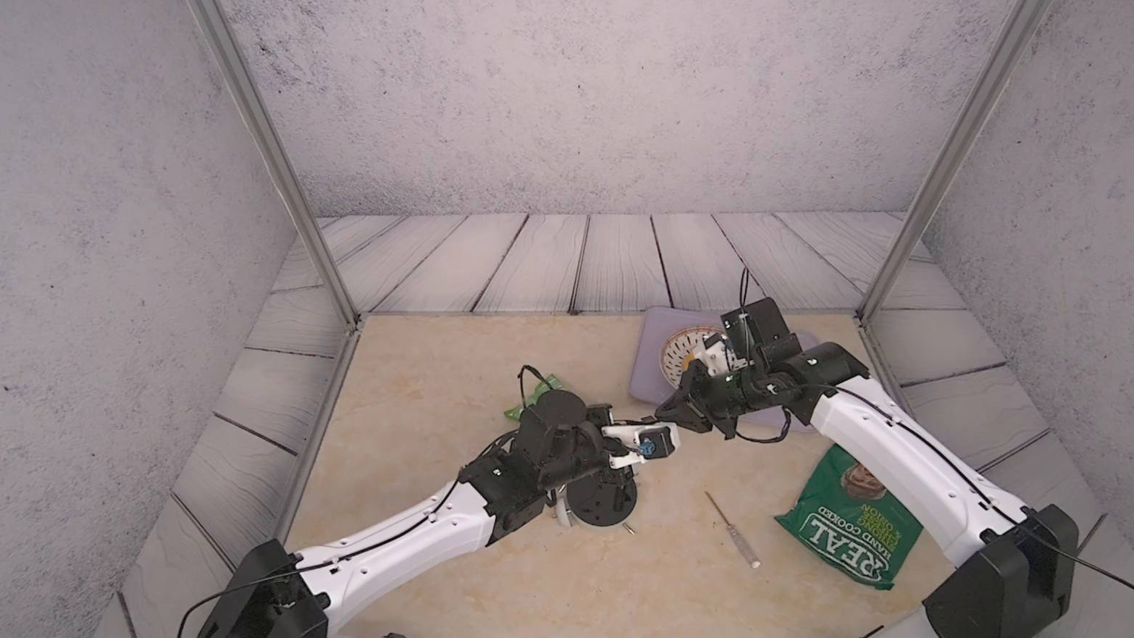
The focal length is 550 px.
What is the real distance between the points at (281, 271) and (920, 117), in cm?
115.9
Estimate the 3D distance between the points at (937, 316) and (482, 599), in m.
0.966
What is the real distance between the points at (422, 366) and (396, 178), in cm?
37.9
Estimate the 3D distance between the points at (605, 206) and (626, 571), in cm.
66.4
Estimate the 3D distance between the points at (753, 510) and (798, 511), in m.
0.071
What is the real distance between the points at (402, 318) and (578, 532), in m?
0.642
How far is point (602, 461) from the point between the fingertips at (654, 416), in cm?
14.4
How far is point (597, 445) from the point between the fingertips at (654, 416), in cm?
14.5
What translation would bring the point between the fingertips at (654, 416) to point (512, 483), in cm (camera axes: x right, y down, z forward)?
-17.9, 5.2, -18.4
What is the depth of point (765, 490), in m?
0.959
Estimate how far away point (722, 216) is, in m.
1.085
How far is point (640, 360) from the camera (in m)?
1.144
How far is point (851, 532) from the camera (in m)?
0.865
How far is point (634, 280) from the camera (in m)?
1.205
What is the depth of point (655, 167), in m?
1.006
